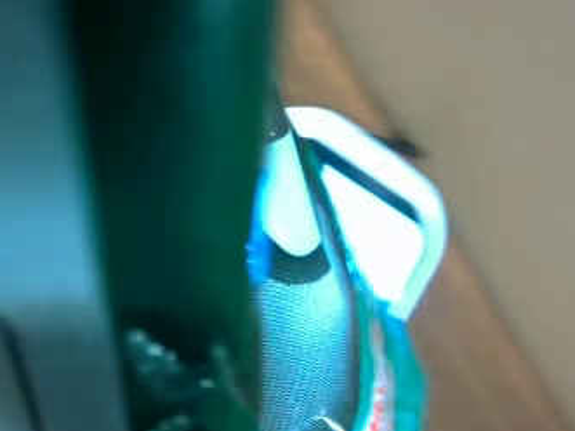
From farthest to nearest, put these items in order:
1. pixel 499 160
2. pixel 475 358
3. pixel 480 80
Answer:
pixel 475 358
pixel 499 160
pixel 480 80

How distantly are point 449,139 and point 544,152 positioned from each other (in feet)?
0.146

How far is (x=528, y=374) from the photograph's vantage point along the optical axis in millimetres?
434

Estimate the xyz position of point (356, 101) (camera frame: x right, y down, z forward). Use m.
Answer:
(0.034, -0.059, 0.305)

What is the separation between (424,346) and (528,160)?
0.396 feet

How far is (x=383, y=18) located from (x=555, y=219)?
0.139 meters

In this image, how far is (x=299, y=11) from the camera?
10.88 inches

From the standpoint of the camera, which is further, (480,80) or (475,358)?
(475,358)

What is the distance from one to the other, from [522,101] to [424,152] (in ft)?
0.214

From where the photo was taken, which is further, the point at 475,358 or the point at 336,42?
the point at 475,358

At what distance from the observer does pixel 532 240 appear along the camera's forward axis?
34.0cm

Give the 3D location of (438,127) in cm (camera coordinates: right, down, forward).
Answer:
(7.6, -4.5, 31.0)

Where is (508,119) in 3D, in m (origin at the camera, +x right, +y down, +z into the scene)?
(0.100, -0.045, 0.284)

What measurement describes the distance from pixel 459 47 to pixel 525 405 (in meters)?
0.282

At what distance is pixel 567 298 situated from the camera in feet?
1.190

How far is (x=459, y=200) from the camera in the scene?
345 millimetres

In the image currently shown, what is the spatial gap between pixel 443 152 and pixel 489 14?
88mm

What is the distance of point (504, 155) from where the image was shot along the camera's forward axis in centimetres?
30.2

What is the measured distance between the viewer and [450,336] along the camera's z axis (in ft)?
1.203

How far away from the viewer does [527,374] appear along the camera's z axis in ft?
1.417

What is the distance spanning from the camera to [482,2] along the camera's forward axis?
24.6cm

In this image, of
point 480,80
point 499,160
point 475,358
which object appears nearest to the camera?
point 480,80
